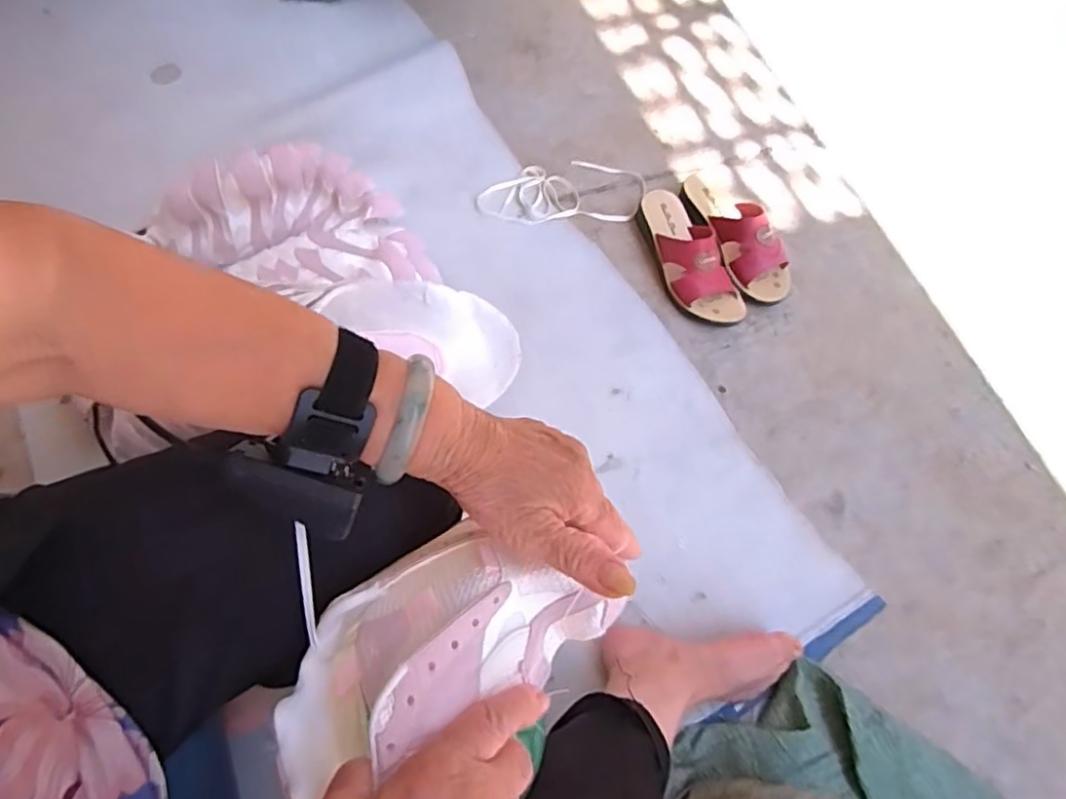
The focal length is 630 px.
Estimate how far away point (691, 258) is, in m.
0.853
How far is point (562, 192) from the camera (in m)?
0.969
